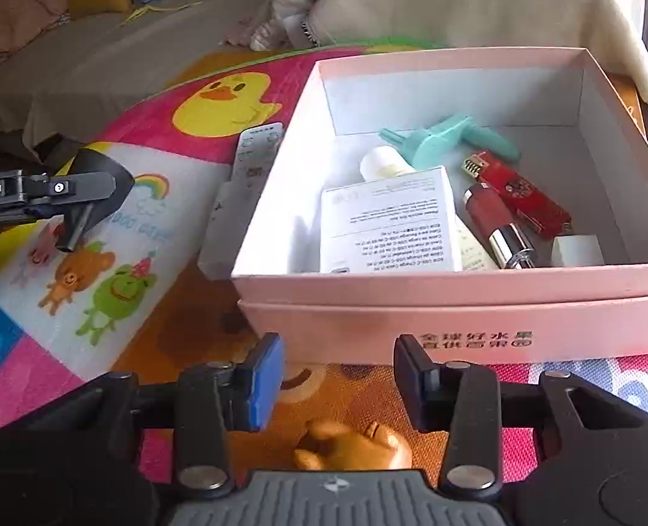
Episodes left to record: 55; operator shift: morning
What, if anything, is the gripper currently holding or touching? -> The gripper's jaws are open and do not appear to be holding anything.
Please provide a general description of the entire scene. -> An open pink box containing a variety of small items rests on a colourful surface decorated with cartoon animals. The open jaws of a black gripper are visible in the foreground near a shiny orange-brown object, and another dark mechanical part extends in from the left. A pale object lies beside the box, and fabric-covered furniture is visible in the background.
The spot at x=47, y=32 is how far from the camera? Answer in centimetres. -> 145.1 centimeters
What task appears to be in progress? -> The robot appears to be picking up small objects and possibly sorting them into the box, although the exact task is not certain.
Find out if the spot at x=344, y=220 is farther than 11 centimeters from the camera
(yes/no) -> Yes
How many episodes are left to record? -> There are 55 episodes left to record.
